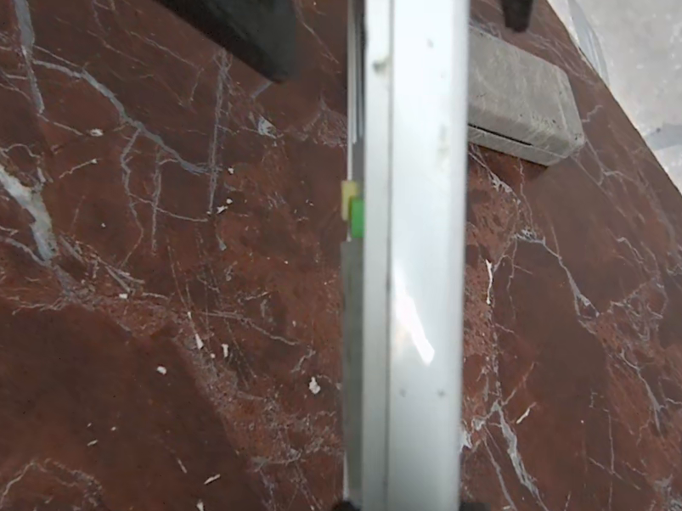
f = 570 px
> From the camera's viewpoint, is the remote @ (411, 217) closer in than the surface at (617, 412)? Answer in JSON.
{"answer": true}
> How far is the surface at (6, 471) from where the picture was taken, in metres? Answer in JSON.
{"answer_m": 0.201}
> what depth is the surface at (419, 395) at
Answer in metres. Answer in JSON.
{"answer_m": 0.074}
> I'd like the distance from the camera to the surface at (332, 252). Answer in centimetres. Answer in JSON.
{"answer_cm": 29.0}
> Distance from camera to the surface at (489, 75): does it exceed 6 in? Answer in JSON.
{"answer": true}
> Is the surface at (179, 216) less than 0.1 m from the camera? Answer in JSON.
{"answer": false}
